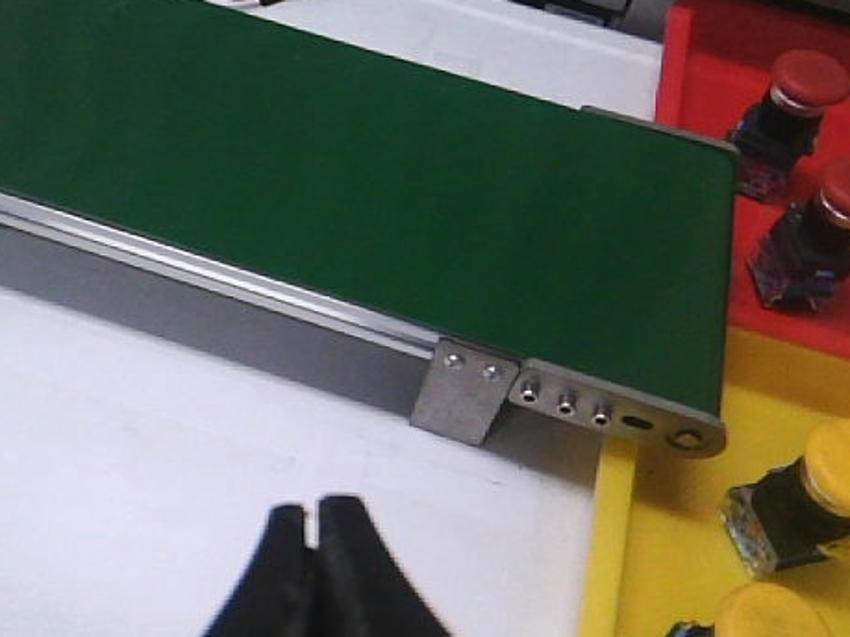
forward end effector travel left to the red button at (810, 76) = 36.9 centimetres.
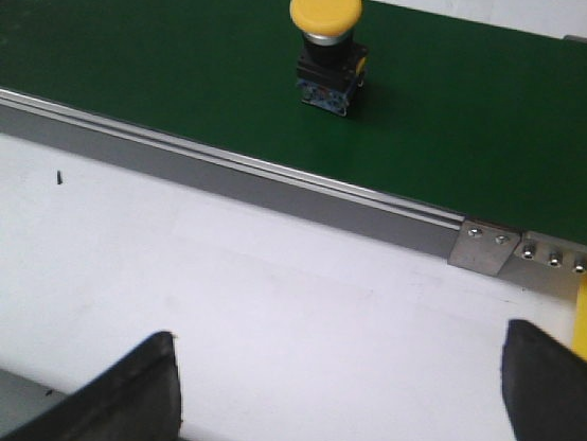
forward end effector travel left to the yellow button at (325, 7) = 20.2 centimetres.
